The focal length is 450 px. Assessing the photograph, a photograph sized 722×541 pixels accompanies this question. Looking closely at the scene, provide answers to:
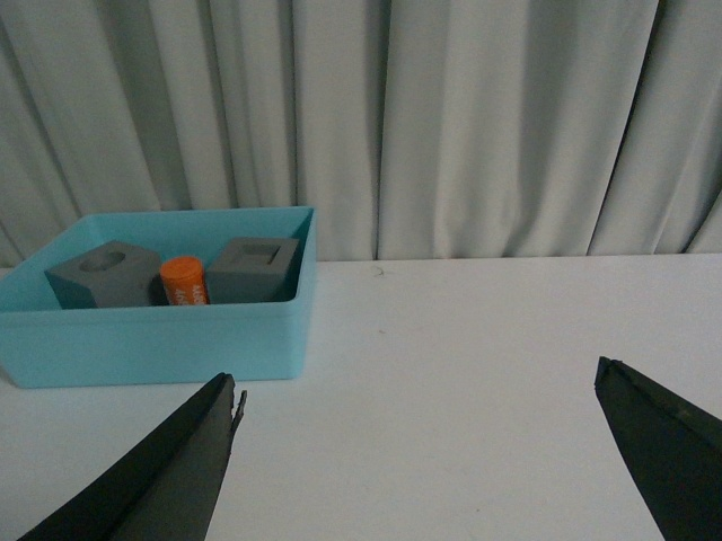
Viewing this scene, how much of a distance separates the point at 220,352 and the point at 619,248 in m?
0.609

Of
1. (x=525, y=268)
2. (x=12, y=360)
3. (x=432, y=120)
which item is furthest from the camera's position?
(x=525, y=268)

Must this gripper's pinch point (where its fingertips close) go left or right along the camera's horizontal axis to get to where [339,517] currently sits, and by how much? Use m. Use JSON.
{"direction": "left", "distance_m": 0.026}

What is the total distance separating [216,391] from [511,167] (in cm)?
62.0

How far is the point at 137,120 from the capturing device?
58.9 centimetres

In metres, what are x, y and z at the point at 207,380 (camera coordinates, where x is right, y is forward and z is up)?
(-0.164, 0.475, -0.111)

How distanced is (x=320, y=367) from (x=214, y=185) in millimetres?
304

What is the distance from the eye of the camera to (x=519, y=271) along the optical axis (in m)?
0.666

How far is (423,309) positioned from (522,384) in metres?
0.165

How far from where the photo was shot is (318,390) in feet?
1.531

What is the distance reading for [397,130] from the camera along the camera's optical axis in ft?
1.882

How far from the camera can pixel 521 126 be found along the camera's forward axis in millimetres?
603

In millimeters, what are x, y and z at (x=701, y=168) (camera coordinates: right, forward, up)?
(475, 622, 151)

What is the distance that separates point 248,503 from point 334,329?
9.21 inches

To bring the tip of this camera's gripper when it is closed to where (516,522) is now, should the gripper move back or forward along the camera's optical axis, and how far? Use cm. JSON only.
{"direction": "forward", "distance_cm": 24.2}

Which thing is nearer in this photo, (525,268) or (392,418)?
(392,418)

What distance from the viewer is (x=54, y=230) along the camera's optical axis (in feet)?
2.221

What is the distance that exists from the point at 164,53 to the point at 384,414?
1.544 feet

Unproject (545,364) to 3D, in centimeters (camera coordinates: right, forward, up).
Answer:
(20.3, 49.4, -9.8)

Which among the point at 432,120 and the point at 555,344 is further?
the point at 432,120

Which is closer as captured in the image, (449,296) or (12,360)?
(12,360)

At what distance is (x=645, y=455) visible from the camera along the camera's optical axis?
0.085 m

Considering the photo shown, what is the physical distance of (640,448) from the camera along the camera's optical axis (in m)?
0.087

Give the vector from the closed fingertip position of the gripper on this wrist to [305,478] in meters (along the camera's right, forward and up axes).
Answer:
(-0.056, 0.279, -0.149)

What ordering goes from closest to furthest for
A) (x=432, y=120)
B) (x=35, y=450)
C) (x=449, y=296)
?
(x=35, y=450) → (x=432, y=120) → (x=449, y=296)

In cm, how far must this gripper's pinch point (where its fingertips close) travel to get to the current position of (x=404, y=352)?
42.4

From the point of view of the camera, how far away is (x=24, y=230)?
67.5 cm
